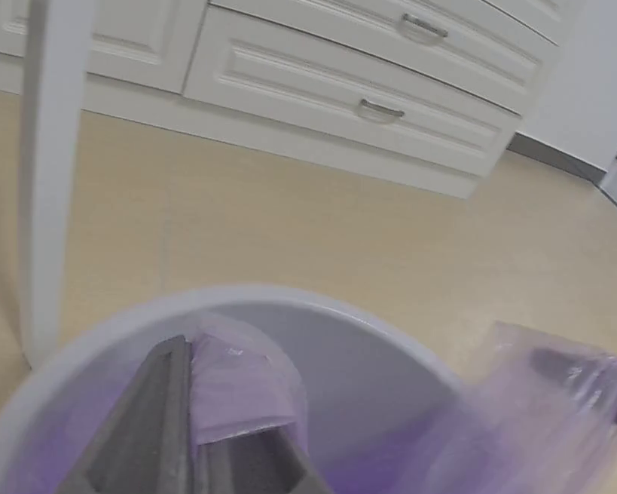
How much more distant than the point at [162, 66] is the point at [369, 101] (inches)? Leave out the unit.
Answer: 6.5
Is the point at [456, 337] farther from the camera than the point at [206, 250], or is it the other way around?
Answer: point at [456, 337]
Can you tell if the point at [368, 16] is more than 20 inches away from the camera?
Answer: Yes
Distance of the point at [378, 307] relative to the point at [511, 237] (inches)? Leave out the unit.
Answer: 23.8
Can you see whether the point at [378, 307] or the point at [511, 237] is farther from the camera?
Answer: point at [511, 237]
